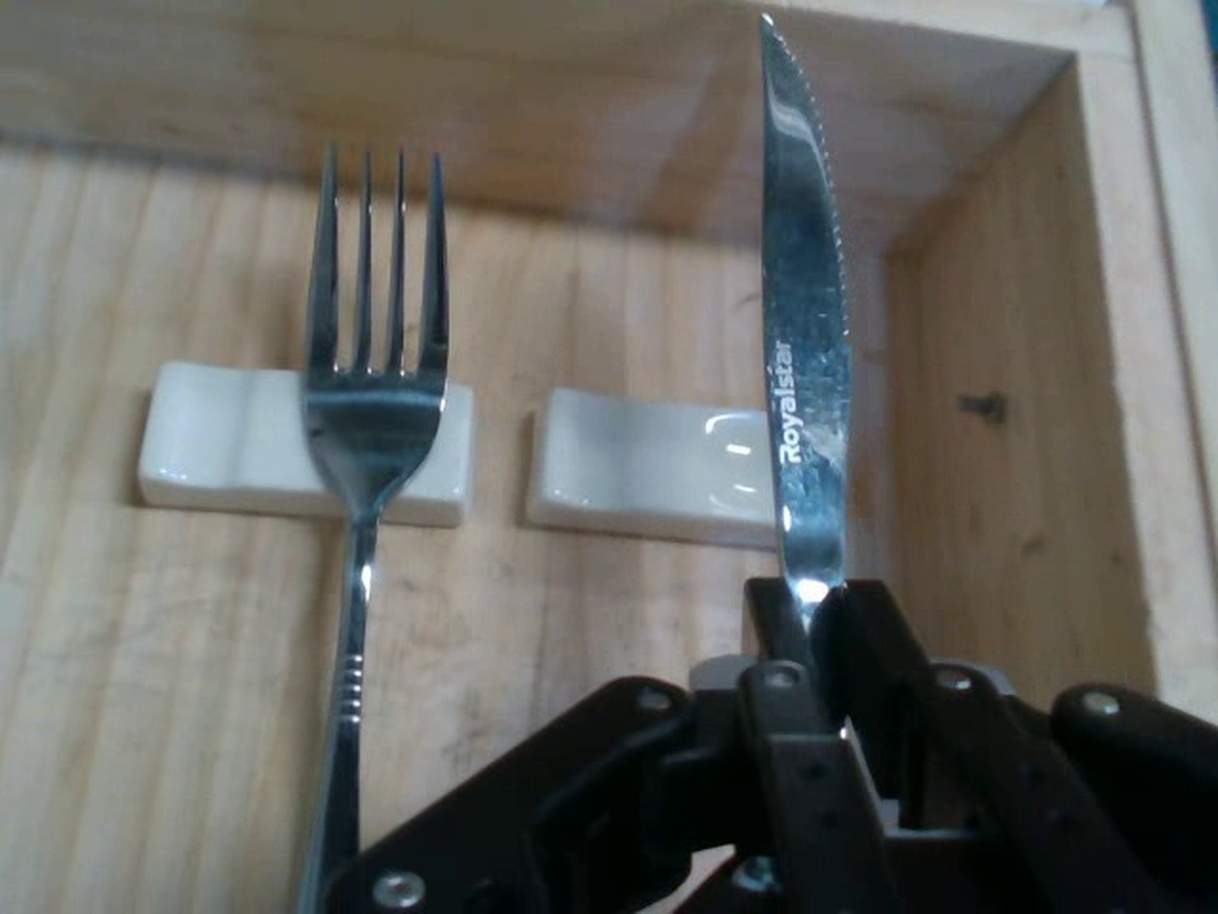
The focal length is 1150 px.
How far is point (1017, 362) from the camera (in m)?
0.261
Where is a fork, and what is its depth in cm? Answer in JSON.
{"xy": [370, 438], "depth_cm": 26.1}
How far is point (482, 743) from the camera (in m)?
0.261
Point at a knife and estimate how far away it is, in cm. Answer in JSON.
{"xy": [804, 360], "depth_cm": 19.0}
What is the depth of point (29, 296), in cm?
28.8
